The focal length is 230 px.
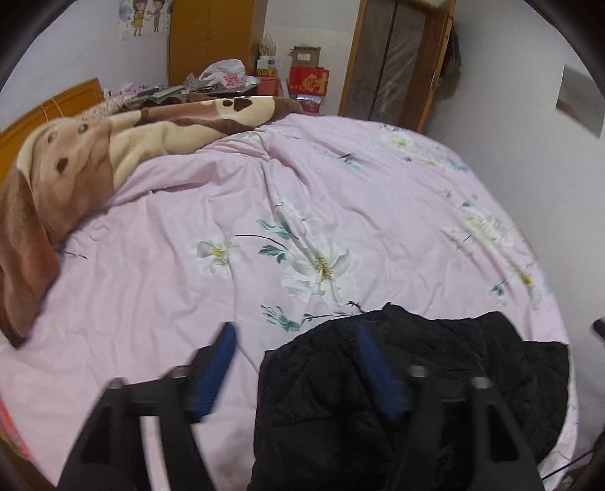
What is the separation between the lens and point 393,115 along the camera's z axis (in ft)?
7.572

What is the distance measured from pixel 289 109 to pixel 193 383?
1.017 m

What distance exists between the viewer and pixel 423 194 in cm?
55.1

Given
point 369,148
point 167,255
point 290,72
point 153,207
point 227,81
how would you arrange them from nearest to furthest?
1. point 167,255
2. point 153,207
3. point 369,148
4. point 227,81
5. point 290,72

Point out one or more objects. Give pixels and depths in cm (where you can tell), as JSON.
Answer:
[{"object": "white plastic bag", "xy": [225, 72], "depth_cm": 117.9}, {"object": "orange wardrobe", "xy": [210, 38]}, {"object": "black quilted coat", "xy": [451, 347]}]

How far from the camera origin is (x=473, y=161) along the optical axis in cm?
133.2

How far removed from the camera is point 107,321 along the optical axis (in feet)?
0.897

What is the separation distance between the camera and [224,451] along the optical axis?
7.67 inches

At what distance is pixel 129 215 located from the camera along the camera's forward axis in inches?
16.24

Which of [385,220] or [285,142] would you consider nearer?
[385,220]

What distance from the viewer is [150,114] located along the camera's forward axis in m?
0.482

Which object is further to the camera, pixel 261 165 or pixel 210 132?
pixel 210 132

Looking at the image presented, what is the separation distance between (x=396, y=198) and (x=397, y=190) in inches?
1.56

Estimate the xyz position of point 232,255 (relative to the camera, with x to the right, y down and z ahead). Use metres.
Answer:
(-0.108, -0.013, 0.359)

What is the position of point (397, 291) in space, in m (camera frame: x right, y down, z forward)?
(0.166, 0.046, 0.372)

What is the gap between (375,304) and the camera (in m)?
0.356

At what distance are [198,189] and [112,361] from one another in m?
0.403

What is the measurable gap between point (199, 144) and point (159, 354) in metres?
0.585
